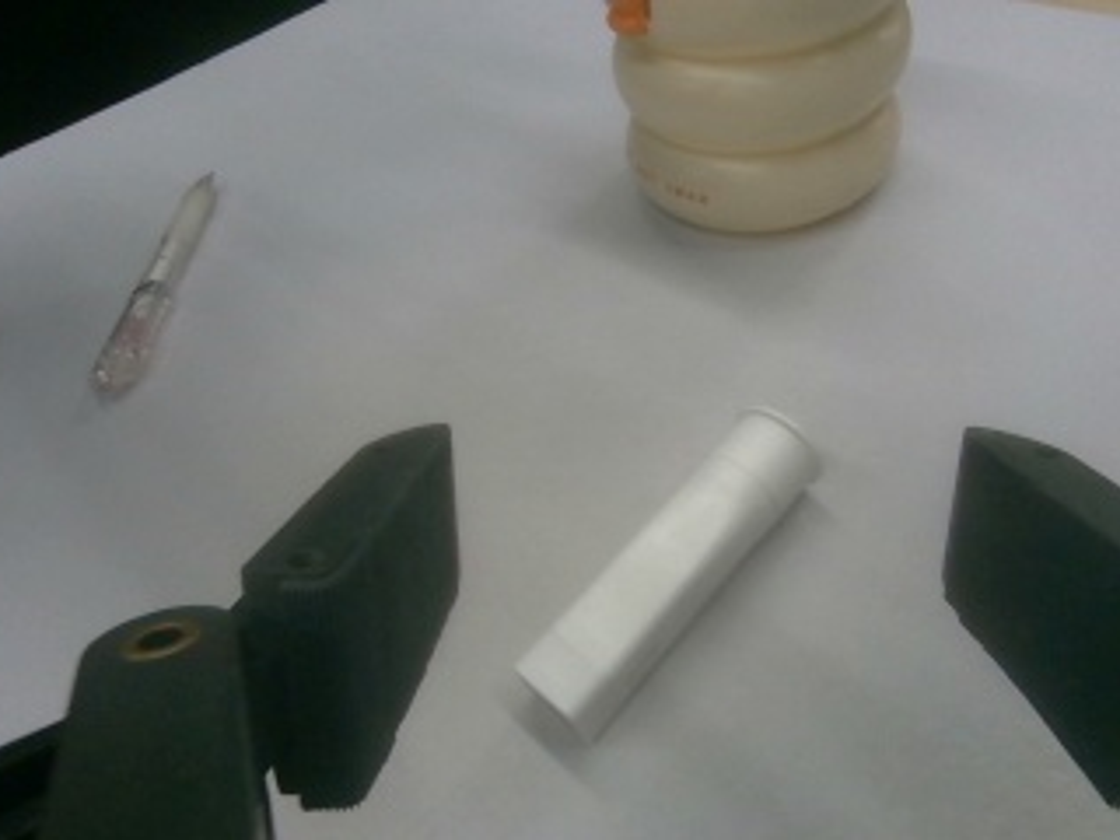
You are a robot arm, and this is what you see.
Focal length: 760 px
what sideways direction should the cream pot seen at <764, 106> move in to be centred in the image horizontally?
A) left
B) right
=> A
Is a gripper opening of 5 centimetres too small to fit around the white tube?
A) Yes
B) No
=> B
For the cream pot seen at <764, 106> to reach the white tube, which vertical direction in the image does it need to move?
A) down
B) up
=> A
